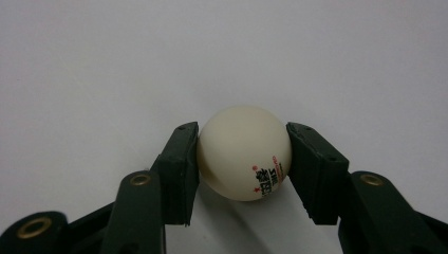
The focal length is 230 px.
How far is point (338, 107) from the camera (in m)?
0.135
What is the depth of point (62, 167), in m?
0.109
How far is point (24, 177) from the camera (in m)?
0.106
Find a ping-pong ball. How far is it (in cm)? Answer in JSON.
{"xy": [244, 151], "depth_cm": 7.3}
